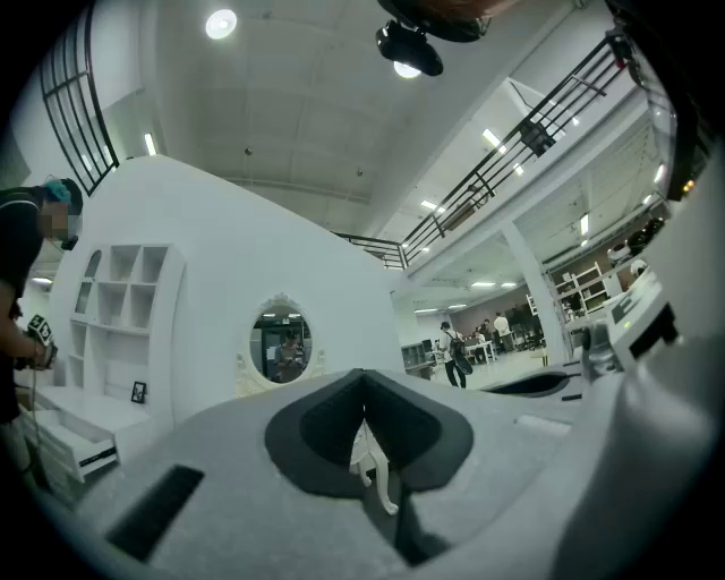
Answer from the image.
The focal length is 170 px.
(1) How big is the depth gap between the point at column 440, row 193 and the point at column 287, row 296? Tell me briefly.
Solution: About 11.5 ft.
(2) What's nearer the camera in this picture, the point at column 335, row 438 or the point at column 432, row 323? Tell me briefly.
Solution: That would be the point at column 335, row 438.
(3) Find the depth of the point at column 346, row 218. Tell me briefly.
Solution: Close to 20.0 ft.
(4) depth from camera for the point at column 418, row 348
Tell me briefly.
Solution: It's about 15.0 ft away.
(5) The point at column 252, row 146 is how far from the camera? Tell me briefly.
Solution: 10.4 ft.
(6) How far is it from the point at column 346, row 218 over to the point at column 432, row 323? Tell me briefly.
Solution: Best guess: 16.0 ft.
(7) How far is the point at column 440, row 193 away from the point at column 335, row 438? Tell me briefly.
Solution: Somewhere around 20.1 ft.
